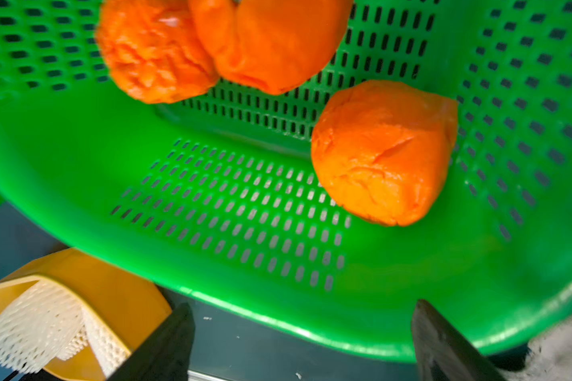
Query: Assess: does a 2.1 cm forward motion of the gripper leave the fingertips short of the green basket at column 537, row 32? Return JSON.
Result: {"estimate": true}
Query: With the green basket at column 537, row 32 as the goal, is the required motion of the orange at column 385, row 128 to the left or to the right in the image? Return JSON.
Result: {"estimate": "right"}
Query: Moving 3 cm along the pointing direction, do the gripper's fingertips undershoot the orange at column 385, row 128? Return JSON.
Result: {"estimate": true}
Query: To put the orange at column 385, row 128 at the green basket at column 537, row 32, which way in the frame must it move? Answer with up or down. Return JSON.
Result: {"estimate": "up"}
